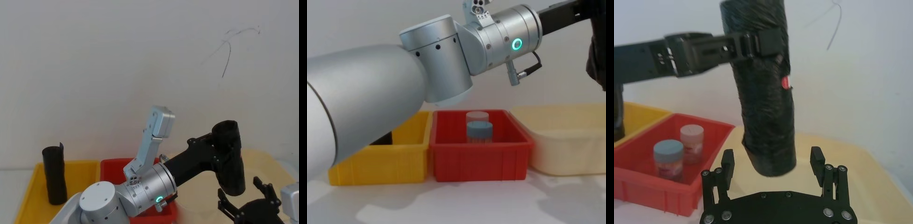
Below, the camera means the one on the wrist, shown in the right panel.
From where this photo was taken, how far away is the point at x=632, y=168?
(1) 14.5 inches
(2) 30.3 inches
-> (1)
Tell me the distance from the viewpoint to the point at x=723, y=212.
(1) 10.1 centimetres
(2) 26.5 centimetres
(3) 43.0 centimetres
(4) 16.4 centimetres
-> (1)
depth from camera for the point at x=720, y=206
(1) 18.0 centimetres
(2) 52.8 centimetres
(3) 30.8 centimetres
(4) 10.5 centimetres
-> (4)
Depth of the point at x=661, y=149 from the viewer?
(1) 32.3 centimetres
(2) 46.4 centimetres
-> (1)
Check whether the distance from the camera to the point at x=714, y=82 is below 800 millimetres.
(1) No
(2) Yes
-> (2)
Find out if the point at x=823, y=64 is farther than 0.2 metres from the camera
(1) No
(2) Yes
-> (2)
